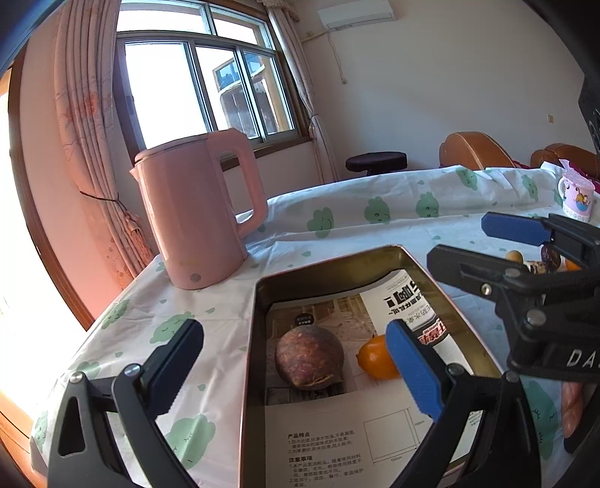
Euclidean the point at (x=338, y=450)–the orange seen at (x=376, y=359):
2.6 inches
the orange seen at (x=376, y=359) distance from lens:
5.3 inches
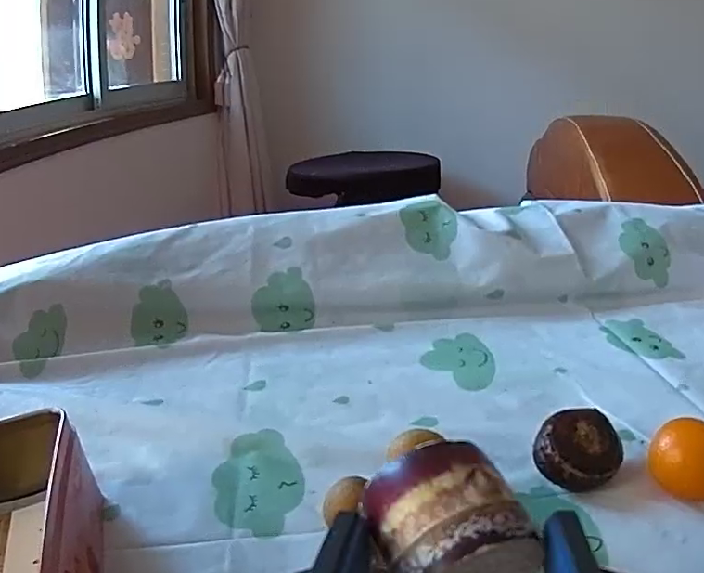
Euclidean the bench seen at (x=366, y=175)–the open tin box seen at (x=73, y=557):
75.9 inches
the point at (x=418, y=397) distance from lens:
11.8 inches
